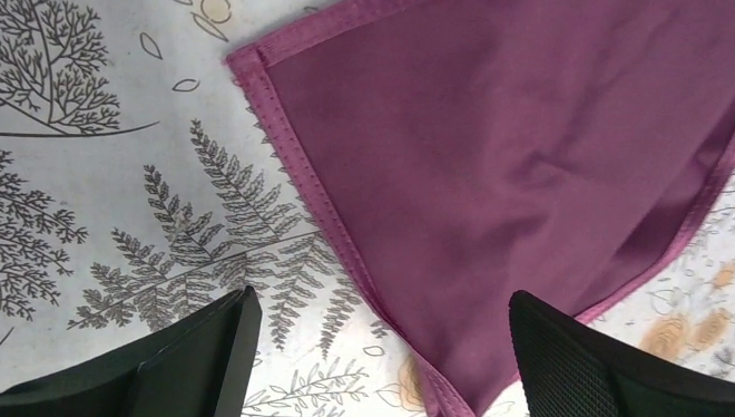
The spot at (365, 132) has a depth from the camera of 155 millimetres.
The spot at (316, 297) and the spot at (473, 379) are 74 millimetres apart.
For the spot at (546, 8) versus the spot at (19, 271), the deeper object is the spot at (546, 8).
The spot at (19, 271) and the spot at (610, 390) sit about 147 millimetres from each other.
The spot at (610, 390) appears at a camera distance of 77 millimetres.
